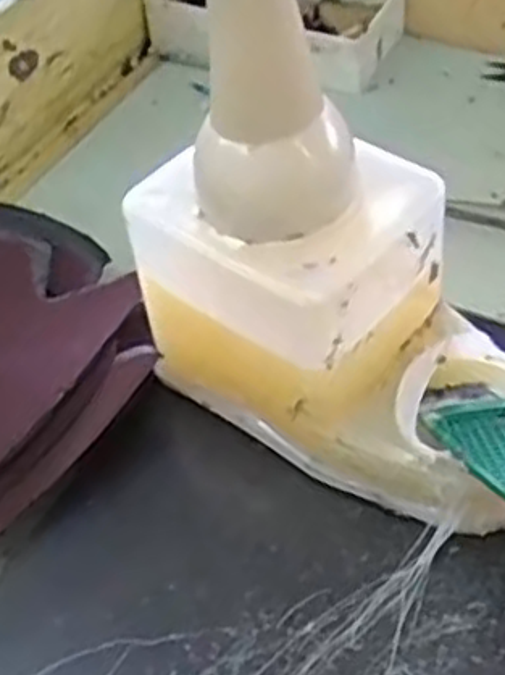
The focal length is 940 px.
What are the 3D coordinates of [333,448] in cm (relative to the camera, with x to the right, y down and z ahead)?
(3.7, 5.1, 43.3)

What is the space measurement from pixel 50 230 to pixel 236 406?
0.615 ft

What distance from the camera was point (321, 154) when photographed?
1.314 feet

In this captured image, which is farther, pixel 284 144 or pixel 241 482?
pixel 241 482

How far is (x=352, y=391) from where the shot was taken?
0.42 meters

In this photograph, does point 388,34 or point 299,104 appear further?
point 388,34

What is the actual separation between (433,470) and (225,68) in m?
0.19

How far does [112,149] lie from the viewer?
26.41 inches

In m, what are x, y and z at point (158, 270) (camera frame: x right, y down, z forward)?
(-0.043, -0.031, 0.441)

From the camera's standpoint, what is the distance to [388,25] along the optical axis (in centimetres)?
73.2

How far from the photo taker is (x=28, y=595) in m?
0.43

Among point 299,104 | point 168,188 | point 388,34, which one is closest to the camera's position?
point 299,104

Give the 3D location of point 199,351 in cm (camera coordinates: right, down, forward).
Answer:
(-2.6, 0.7, 46.0)

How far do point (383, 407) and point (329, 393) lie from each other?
0.126 feet

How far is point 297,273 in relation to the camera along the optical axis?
1.268 feet

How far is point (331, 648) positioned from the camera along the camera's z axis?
0.40 metres

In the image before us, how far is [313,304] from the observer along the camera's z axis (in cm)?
38.5

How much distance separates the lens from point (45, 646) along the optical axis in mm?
414

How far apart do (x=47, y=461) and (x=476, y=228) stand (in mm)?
312

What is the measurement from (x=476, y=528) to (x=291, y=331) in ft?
0.43

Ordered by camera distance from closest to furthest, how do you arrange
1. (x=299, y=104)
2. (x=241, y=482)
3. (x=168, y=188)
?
(x=299, y=104), (x=168, y=188), (x=241, y=482)

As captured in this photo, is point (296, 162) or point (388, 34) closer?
point (296, 162)

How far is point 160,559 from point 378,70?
435 millimetres
